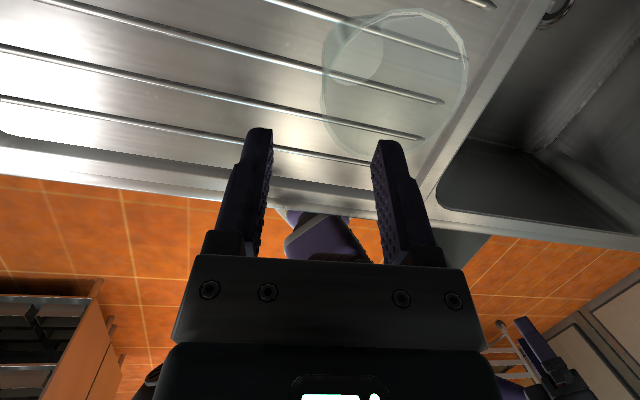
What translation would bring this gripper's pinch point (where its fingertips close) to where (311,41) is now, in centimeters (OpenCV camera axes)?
(-1.0, -12.0, 12.9)

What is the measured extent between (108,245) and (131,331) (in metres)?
0.94

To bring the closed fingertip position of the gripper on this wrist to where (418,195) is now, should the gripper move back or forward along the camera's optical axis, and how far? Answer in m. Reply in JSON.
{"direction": "back", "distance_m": 0.025}

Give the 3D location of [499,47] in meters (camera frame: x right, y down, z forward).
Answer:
(0.175, -0.149, 0.278)

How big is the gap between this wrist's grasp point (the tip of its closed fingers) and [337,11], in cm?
18.3

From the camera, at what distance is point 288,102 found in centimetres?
28.9

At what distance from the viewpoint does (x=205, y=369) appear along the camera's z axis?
54 millimetres

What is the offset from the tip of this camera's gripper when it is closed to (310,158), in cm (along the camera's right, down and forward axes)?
(-1.3, -2.5, 20.6)

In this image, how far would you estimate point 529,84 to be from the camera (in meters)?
0.61

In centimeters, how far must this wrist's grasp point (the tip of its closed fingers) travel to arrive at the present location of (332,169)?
22.1

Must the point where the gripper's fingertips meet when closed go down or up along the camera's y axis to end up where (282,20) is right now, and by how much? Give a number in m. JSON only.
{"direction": "up", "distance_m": 0.131}

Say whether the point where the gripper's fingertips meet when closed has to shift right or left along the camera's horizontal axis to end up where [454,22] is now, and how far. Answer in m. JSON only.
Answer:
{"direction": "right", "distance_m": 0.122}

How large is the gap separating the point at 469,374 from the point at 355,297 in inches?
1.07

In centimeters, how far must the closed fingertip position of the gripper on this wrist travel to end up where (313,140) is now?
19.7

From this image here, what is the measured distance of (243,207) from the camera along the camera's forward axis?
0.299 feet

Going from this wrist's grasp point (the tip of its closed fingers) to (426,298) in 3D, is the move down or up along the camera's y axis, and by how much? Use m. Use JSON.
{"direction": "down", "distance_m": 0.047}

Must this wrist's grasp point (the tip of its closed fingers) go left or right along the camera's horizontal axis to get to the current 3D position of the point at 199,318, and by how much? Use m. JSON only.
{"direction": "left", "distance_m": 0.027}

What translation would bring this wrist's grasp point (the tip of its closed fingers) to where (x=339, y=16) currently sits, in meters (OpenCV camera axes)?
(0.015, -0.135, 0.118)

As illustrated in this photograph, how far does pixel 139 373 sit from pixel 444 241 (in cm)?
288.6

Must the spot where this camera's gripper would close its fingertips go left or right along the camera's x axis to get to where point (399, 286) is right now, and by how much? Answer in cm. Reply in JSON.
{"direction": "right", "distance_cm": 1.8}
